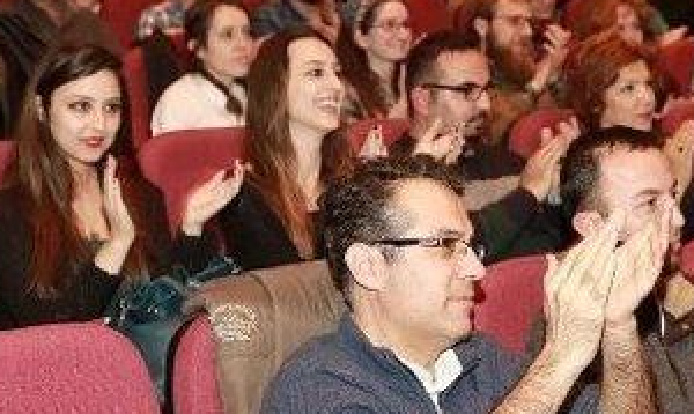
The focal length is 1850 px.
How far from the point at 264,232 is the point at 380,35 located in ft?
4.98

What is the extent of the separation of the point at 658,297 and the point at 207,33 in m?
2.22

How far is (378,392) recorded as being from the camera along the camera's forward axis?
2496mm

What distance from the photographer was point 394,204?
2.57 metres

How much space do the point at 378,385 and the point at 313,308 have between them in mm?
344

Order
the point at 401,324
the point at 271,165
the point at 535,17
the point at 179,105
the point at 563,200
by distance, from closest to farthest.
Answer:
the point at 401,324 < the point at 563,200 < the point at 271,165 < the point at 179,105 < the point at 535,17

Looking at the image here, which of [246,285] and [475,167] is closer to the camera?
[246,285]

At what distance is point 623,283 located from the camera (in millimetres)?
2470

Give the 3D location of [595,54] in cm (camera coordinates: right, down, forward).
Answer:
(63, -39, 465)

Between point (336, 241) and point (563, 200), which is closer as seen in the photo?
point (336, 241)

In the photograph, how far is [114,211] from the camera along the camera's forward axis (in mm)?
3457

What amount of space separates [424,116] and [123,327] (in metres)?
1.65

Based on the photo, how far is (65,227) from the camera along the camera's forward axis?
3.55m

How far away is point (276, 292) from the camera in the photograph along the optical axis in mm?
2823

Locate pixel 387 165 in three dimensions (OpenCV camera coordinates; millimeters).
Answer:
(58, -60, 2659)

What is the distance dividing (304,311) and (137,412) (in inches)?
13.9

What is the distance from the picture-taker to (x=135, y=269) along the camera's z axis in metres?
3.49

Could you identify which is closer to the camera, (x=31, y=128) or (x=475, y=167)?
(x=31, y=128)

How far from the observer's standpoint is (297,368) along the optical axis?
8.30ft

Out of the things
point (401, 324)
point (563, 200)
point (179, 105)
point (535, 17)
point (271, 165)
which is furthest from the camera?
point (535, 17)

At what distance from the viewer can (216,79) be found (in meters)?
5.11

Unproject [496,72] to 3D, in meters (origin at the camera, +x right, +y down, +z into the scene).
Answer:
(0.46, -0.41, 5.66)

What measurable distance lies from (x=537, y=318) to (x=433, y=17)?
15.1ft
